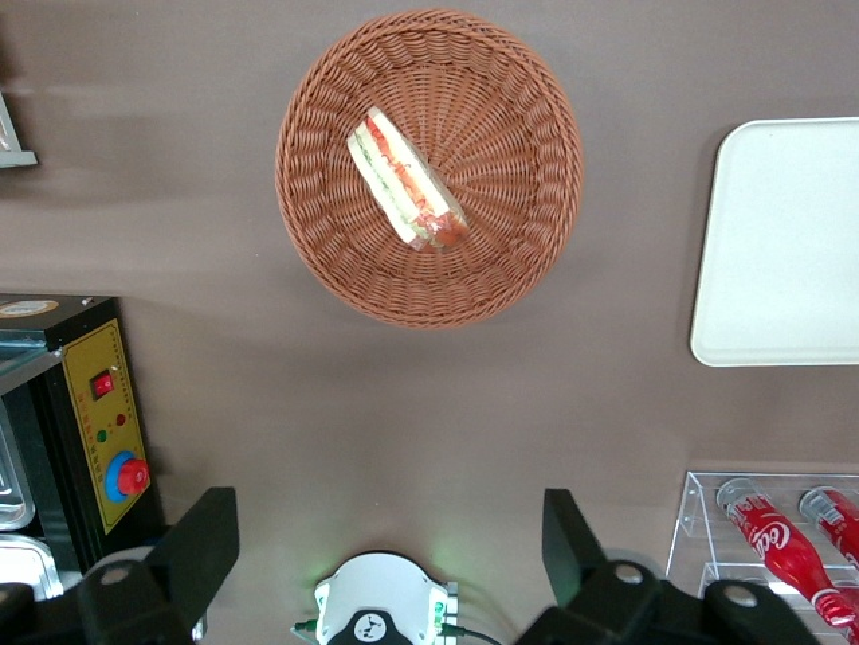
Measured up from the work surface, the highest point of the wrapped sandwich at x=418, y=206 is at 13 cm.
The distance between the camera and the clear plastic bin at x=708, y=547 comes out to 70 cm.
